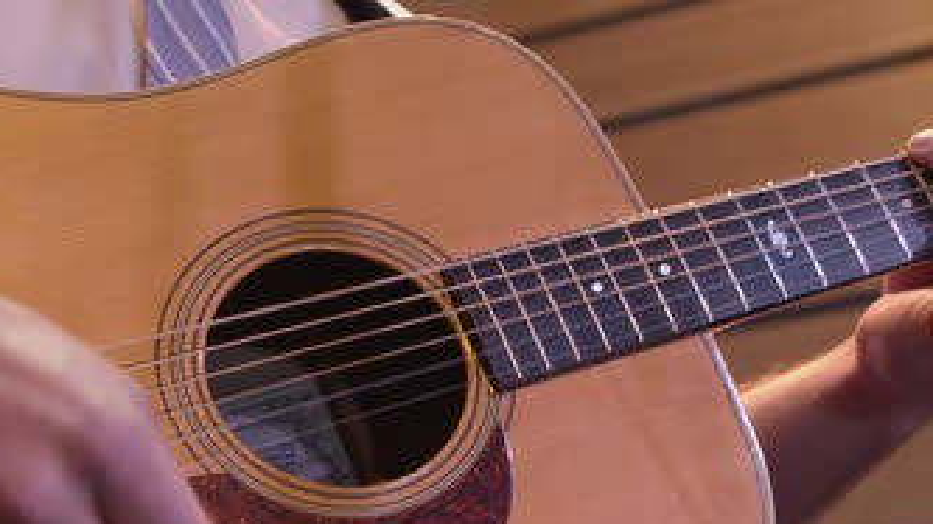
**Question:** Estimate the true distance between the fretboard at 696,264 and the guitar soundhole at 337,368. [mm] A rough figure will do. Digits only.
**Answer:** 154

**Question:** I'd like the distance from the camera to the guitar soundhole. [mm] A rough figure will do. Digits only.
**Answer:** 806

**Question:** Please tell me the depth of the fretboard as seen from the camera. [mm] A rough figure will do. Digits only.
**Answer:** 864

**Question:** How much distance separates the camera from the guitar string at 533,267? [mm] A rough figure will do. Digits only.
**Answer:** 831

**Question:** Depth estimate for the spot at 690,502, please. [mm] A rough figure will do. Digits only.
**Answer:** 808

**Question:** Report the depth value at the spot at 710,273. [mm] A rough figure will do. Digits only.
**Answer:** 864

**Question:** What distance is there between the guitar string at 533,267 and the spot at 861,247? [mm] A rough figure will do. Digits only.
**Answer:** 151

**Question:** Distance from the spot at 746,292 to the spot at 710,273? [mm] A rough figure will do. Digits only.
**Answer:** 16

